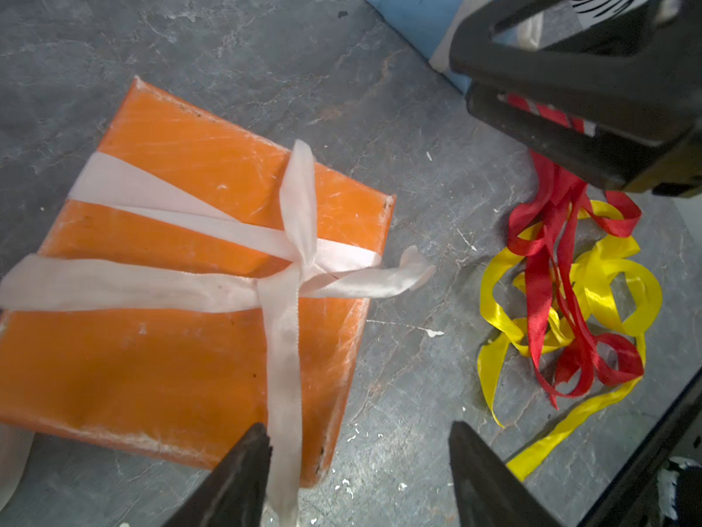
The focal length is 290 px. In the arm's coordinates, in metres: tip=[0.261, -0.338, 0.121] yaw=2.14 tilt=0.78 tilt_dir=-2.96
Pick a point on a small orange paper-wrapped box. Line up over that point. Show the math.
Small orange paper-wrapped box: pixel (145, 381)
Where the gripper would land: (330, 411)
Gap right in the picture ≈ -0.070 m
Gap up in the picture ≈ 0.014 m
Picture right, in the arm's axes = (cos(yaw), sin(yaw)) = (cos(2.14), sin(2.14)) = (-0.539, 0.842)
Picture up, in the arm's axes = (-sin(yaw), cos(yaw)) = (-0.842, -0.539)
Move = gap right * picture right + gap up * picture up = -0.070 * (-0.539, 0.842) + 0.014 * (-0.842, -0.539) = (0.026, -0.066) m
New position = tip + move = (0.261, -0.338) + (0.026, -0.066) = (0.287, -0.404) m
Length of the move = sqrt(0.026^2 + (-0.066)^2) = 0.071 m
Lined up already (within 0.02 m)? 0.071 >= 0.02, so no
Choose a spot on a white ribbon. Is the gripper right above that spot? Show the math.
White ribbon: pixel (330, 269)
Where the gripper would land: (330, 411)
Gap right in the picture ≈ -0.002 m
Gap up in the picture ≈ 0.057 m
Picture right, in the arm's axes = (cos(yaw), sin(yaw)) = (cos(2.14), sin(2.14)) = (-0.539, 0.842)
Picture up, in the arm's axes = (-sin(yaw), cos(yaw)) = (-0.842, -0.539)
Move = gap right * picture right + gap up * picture up = -0.002 * (-0.539, 0.842) + 0.057 * (-0.842, -0.539) = (-0.047, -0.032) m
New position = tip + move = (0.261, -0.338) + (-0.047, -0.032) = (0.214, -0.370) m
Length of the move = sqrt((-0.047)^2 + (-0.032)^2) = 0.057 m
Lined up (within 0.02 m)? 0.057 >= 0.02, so no
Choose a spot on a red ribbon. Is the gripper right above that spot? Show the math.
Red ribbon: pixel (560, 198)
Where the gripper would land: (330, 411)
Gap right in the picture ≈ 0.244 m
Gap up in the picture ≈ 0.156 m
Picture right, in the arm's axes = (cos(yaw), sin(yaw)) = (cos(2.14), sin(2.14)) = (-0.539, 0.842)
Picture up, in the arm's axes = (-sin(yaw), cos(yaw)) = (-0.842, -0.539)
Move = gap right * picture right + gap up * picture up = 0.244 * (-0.539, 0.842) + 0.156 * (-0.842, -0.539) = (-0.263, 0.121) m
New position = tip + move = (0.261, -0.338) + (-0.263, 0.121) = (-0.002, -0.217) m
Length of the move = sqrt((-0.263)^2 + 0.121^2) = 0.289 m
Lined up (within 0.02 m)? 0.289 >= 0.02, so no
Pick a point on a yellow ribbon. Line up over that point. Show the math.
Yellow ribbon: pixel (596, 268)
Where the gripper would land: (330, 411)
Gap right in the picture ≈ 0.283 m
Gap up in the picture ≈ 0.095 m
Picture right, in the arm's axes = (cos(yaw), sin(yaw)) = (cos(2.14), sin(2.14)) = (-0.539, 0.842)
Picture up, in the arm's axes = (-sin(yaw), cos(yaw)) = (-0.842, -0.539)
Move = gap right * picture right + gap up * picture up = 0.283 * (-0.539, 0.842) + 0.095 * (-0.842, -0.539) = (-0.233, 0.187) m
New position = tip + move = (0.261, -0.338) + (-0.233, 0.187) = (0.028, -0.151) m
Length of the move = sqrt((-0.233)^2 + 0.187^2) = 0.299 m
Lined up already (within 0.02 m)? 0.299 >= 0.02, so no
